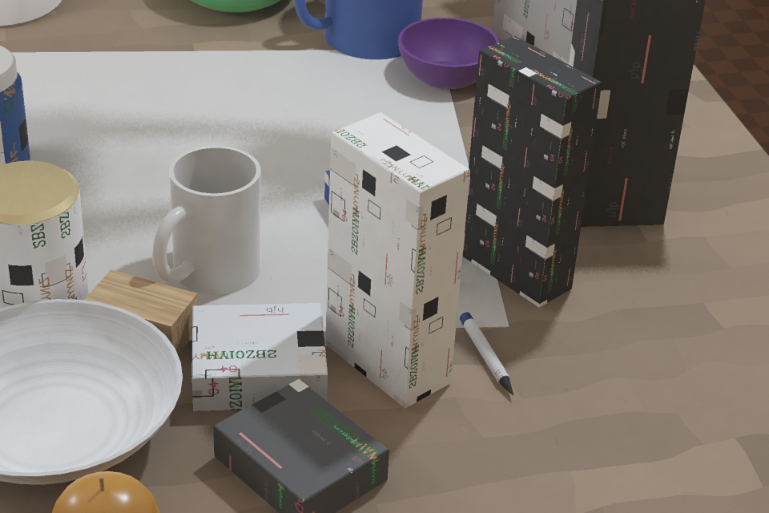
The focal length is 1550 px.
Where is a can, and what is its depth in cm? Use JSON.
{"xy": [40, 234], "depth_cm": 103.1}
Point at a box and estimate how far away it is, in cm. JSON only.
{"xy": [394, 256], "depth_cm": 99.1}
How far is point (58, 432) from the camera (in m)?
1.011
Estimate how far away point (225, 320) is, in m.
1.070
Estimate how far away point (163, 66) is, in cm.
140.6
